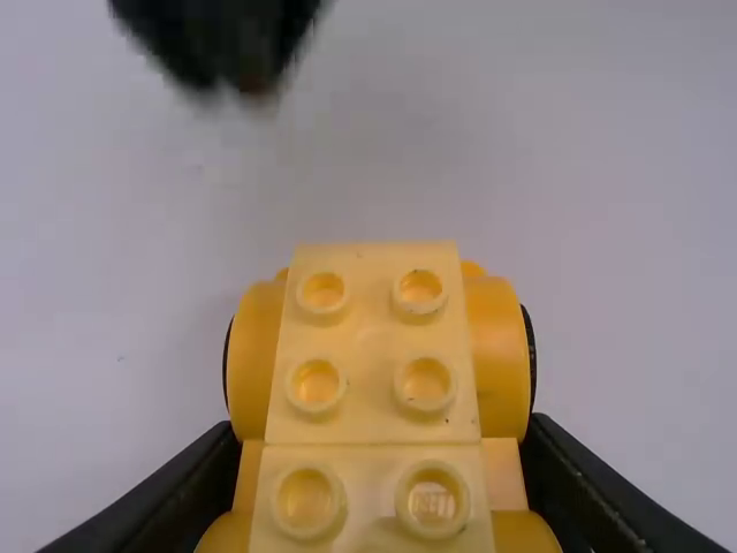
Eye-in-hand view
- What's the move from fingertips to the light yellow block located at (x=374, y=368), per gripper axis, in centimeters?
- 0.1 centimetres to the left, 3.0 centimetres up and 1.3 centimetres back, relative to the hand.
